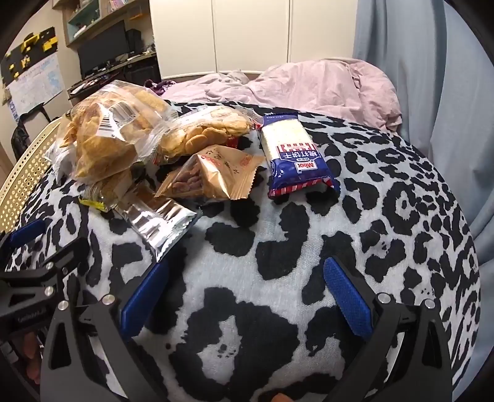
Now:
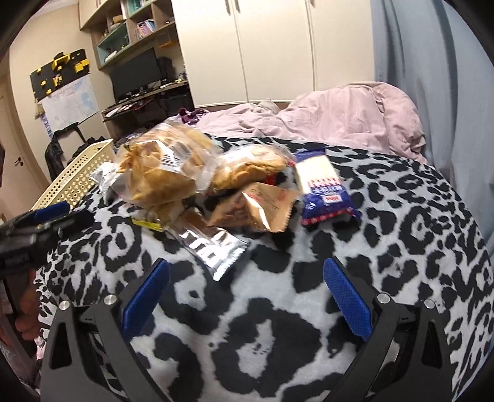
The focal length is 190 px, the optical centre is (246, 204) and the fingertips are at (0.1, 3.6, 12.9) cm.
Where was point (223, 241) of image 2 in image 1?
[169, 211]
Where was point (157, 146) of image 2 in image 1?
[99, 109]
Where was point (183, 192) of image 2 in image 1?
[126, 161]
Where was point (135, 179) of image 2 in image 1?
[79, 152]
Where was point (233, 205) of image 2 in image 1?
[186, 171]
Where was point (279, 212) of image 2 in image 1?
[241, 178]
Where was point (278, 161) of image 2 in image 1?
[241, 122]
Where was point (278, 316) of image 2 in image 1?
[243, 311]
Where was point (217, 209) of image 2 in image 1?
[168, 178]
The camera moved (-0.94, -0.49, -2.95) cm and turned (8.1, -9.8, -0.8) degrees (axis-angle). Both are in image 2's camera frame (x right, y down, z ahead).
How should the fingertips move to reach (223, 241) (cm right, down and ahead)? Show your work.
In image 1: (169, 211)
Lens distortion: too large to triangulate
Depth ≈ 15.6 cm
Right of the camera = (x − centre x) × depth / focal length = (223 − 246) × 15.6 / 190 = -1.9 cm
Down from the camera = (y − centre y) × depth / focal length = (241 − 204) × 15.6 / 190 = 3.0 cm
From the fingertips = (right, down, depth) − fingertips = (-1.9, 3.0, 15.6) − (0.1, 3.6, 12.9) = (-2.0, -0.6, 2.7) cm
Between the fingers? no
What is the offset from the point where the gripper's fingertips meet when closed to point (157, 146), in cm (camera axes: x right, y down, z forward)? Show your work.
In image 1: (99, 109)
Lens distortion: too large to triangulate
Depth ≈ 14.5 cm
Right of the camera ≈ -7.6 cm
Down from the camera ≈ -5.0 cm
From the fingertips = (right, down, depth) − fingertips = (-7.6, -5.0, 14.5) − (0.1, 3.6, 12.9) = (-7.7, -8.6, 1.6) cm
Between the fingers? no
